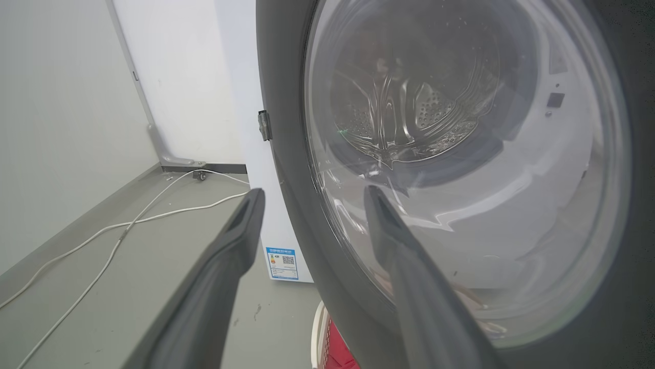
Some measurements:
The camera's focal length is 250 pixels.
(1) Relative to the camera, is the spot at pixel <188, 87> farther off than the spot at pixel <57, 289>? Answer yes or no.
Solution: yes
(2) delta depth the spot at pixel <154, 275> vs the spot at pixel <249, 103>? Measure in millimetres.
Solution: about 309mm
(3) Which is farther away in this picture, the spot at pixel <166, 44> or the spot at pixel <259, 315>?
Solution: the spot at pixel <166, 44>
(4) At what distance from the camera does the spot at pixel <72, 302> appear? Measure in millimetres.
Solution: about 639mm
